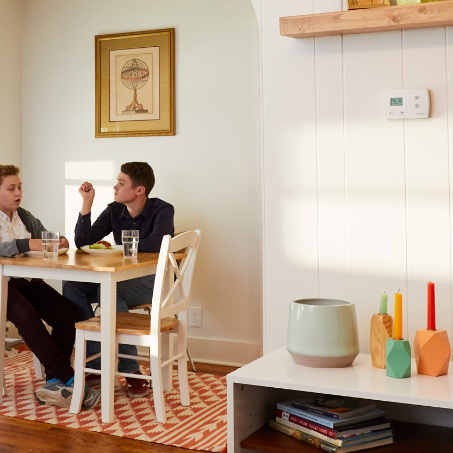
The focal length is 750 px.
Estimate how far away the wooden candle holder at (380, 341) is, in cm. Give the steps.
Opposite edges: (382, 314), (376, 367)
Actual size ≈ 12.6 cm
Size in pixels = sqrt((382 - 376)^2 + (367 - 314)^2) = 53 px
Distance from the camera = focal length * actual size / size in pixels = 750 * 12.6 / 53 = 178.3 cm
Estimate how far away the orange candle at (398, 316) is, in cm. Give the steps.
Opposite edges: (397, 293), (397, 339)
Actual size ≈ 10.4 cm
Size in pixels = 339 - 293 = 46 px
Distance from the camera = focal length * actual size / size in pixels = 750 * 10.4 / 46 = 169.6 cm
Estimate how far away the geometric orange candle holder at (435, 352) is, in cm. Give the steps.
Opposite edges: (432, 329), (432, 376)
Actual size ≈ 10.3 cm
Size in pixels = 376 - 329 = 47 px
Distance from the camera = focal length * actual size / size in pixels = 750 * 10.3 / 47 = 164.4 cm
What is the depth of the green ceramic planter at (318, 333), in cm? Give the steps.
Opposite edges: (287, 332), (357, 332)
Actual size ≈ 16.3 cm
Size in pixels = 357 - 287 = 70 px
Distance from the camera = focal length * actual size / size in pixels = 750 * 16.3 / 70 = 174.6 cm
